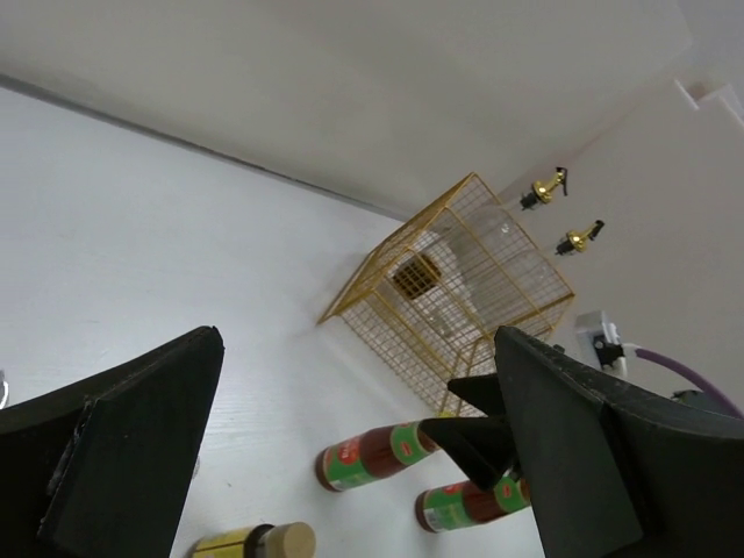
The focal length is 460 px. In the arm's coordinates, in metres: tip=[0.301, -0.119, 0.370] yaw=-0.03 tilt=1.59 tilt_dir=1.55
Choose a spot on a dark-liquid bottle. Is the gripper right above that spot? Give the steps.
Dark-liquid bottle: at (367, 458)
Where the gripper would land: (75, 529)
Gap right in the image: about 0.227 m
Gap up in the image: about 0.084 m
Image right, in the arm's axes = (cos(yaw), sin(yaw)) = (cos(-0.03), sin(-0.03)) = (1.000, -0.030)
Image up, in the arm's axes = (-sin(yaw), cos(yaw)) = (0.030, 1.000)
Move = gap right * image right + gap up * image up = 0.227 * (1.000, -0.030) + 0.084 * (0.030, 1.000) = (0.230, 0.077) m
Target = tip + move = (0.301, -0.119) + (0.230, 0.077) = (0.531, -0.042) m
Length of the move = sqrt(0.230^2 + 0.077^2) = 0.243 m
Lined up (within 0.02 m)? 0.243 >= 0.02, so no
